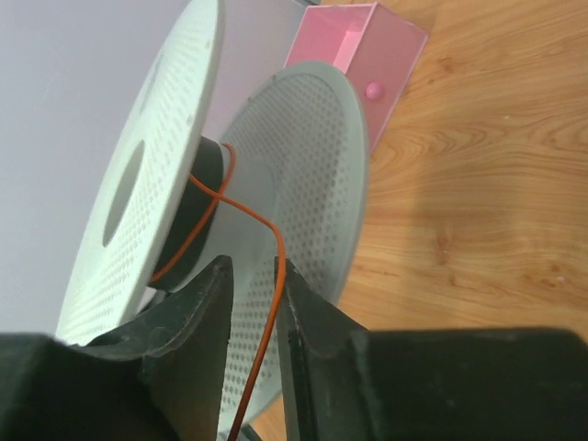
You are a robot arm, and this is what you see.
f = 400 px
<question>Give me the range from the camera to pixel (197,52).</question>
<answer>0.131 metres</answer>
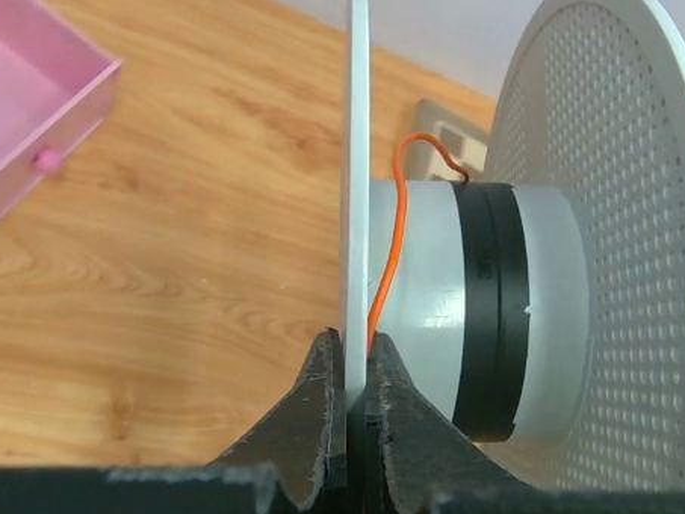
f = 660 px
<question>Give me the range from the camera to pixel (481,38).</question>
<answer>0.666 metres</answer>
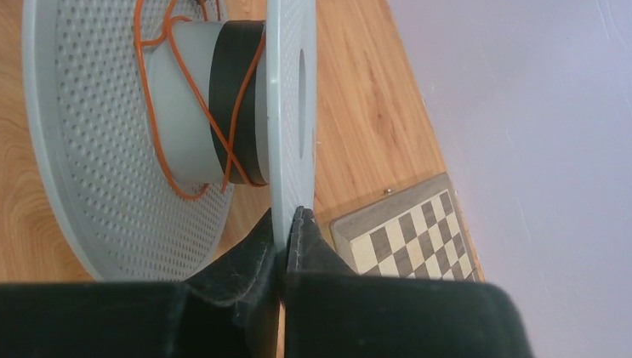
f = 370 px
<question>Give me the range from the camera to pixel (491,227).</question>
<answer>0.593 metres</answer>
